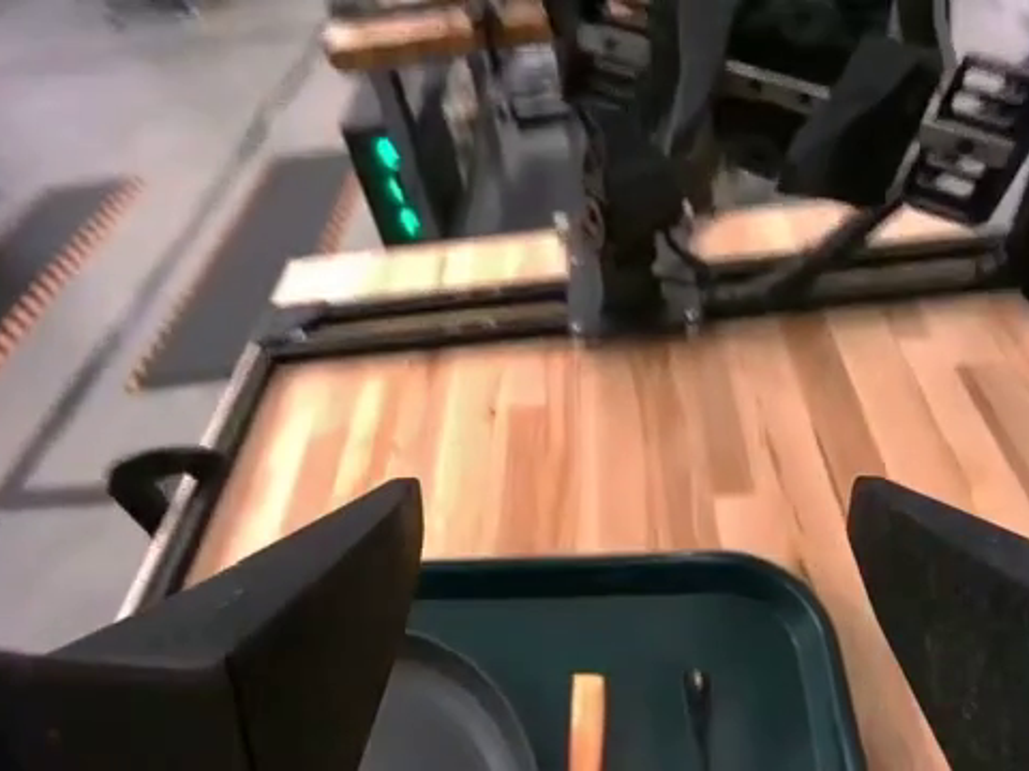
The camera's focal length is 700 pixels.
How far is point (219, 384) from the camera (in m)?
1.960
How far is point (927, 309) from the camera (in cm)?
63.4
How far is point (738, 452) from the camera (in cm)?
54.8
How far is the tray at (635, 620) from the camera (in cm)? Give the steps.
Real span ≈ 23.0 cm
Edges: (472, 661), (839, 661)
Span in the image = 839 - 472 = 367 px
Distance = focal length * real span / span in the image = 700 * 23.0 / 367 = 43.9 cm
